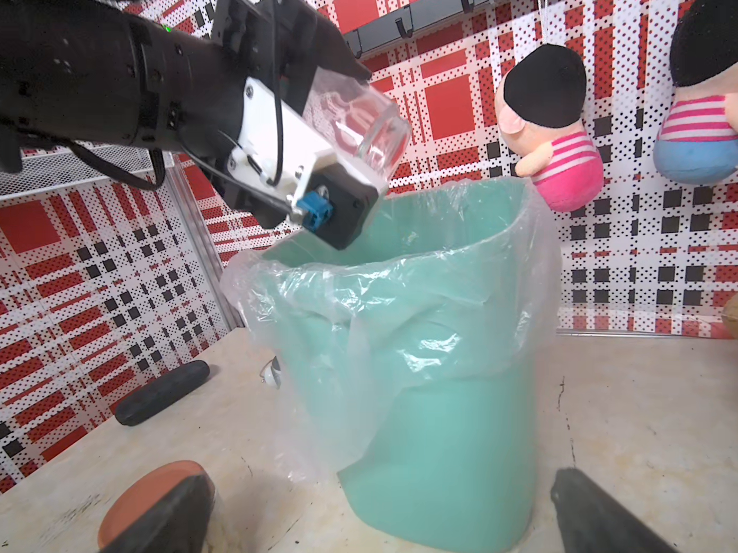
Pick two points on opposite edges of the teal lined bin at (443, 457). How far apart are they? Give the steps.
Real size: about 20.1 cm
Edge pixels: (300, 429), (555, 334)
Size in the image = sqrt((555 - 300)^2 + (429 - 334)^2) = 272 px
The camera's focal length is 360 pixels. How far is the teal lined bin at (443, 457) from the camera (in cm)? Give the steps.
Distance from the camera = focal length * real size / size in the image = 360 * 20.1 / 272 = 26.6 cm
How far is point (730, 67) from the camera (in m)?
0.321
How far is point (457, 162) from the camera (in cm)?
57.3
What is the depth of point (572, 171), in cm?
41.1
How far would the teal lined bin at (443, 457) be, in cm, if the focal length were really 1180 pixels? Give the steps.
Distance from the camera = focal length * real size / size in the image = 1180 * 20.1 / 272 = 87.2 cm
